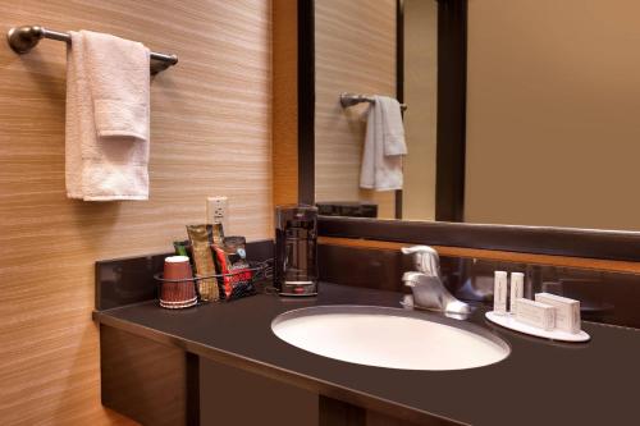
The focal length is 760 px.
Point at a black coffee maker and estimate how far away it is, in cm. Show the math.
Position in the image: (296, 250)
Opposite edges: (296, 205), (296, 294)
Size in the image = 294 − 205 = 89 px
True size ≈ 21.4 cm
Distance = focal length × true size ÷ size in the image = 760 × 21.4 ÷ 89 = 182.7 cm
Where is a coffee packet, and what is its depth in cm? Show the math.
Position in the image: (204, 260)
Opposite edges: (199, 225), (210, 299)
Size in the image = √((210 − 199)² + (299 − 225)²) = 75 px
True size ≈ 17.0 cm
Distance = focal length × true size ÷ size in the image = 760 × 17.0 ÷ 75 = 172.3 cm
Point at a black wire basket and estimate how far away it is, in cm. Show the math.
Position in the image: (214, 285)
Opposite edges: (158, 297), (272, 275)
Size in the image = √((272 − 158)² + (297 − 275)²) = 116 px
True size ≈ 26.2 cm
Distance = focal length × true size ÷ size in the image = 760 × 26.2 ÷ 116 = 171.7 cm
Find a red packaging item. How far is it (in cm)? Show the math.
Position in the image: (233, 269)
Opposite edges: (228, 237), (238, 297)
Size in the image = √((238 − 228)² + (297 − 237)²) = 61 px
True size ≈ 14.0 cm
Distance = focal length × true size ÷ size in the image = 760 × 14.0 ÷ 61 = 174.4 cm
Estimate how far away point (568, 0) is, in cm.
158.0
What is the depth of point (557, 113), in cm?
159.4
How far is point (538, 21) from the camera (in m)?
1.612
